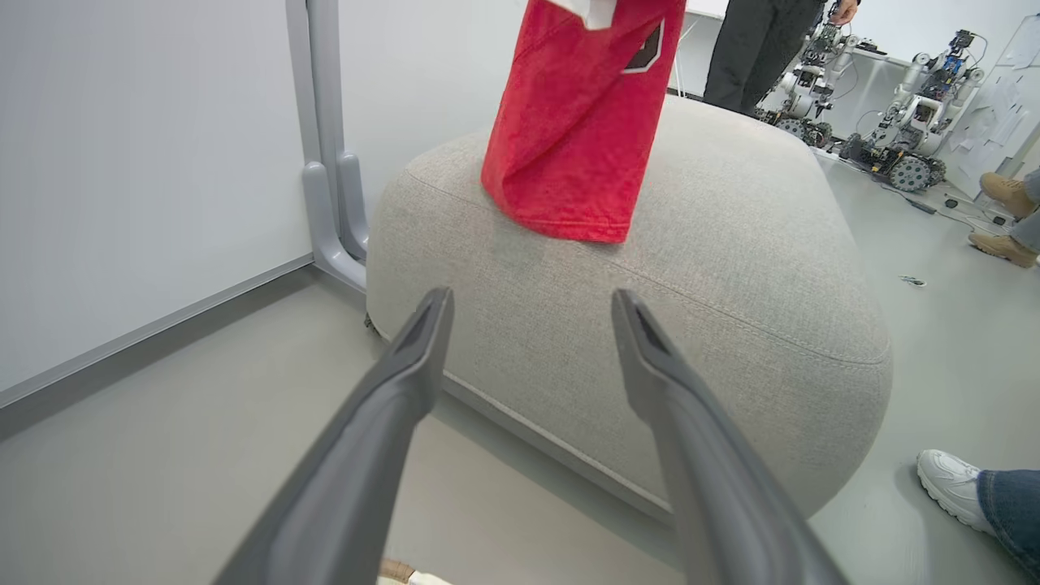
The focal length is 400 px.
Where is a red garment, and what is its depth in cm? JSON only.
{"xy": [577, 122], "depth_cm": 33.5}
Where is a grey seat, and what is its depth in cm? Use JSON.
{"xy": [731, 268], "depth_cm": 34.7}
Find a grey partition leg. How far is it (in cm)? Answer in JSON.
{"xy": [325, 187], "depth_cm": 63.5}
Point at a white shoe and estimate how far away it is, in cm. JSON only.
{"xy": [951, 483], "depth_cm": 56.3}
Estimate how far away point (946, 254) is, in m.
1.621
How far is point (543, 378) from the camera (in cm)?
40.0
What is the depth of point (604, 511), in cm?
49.4
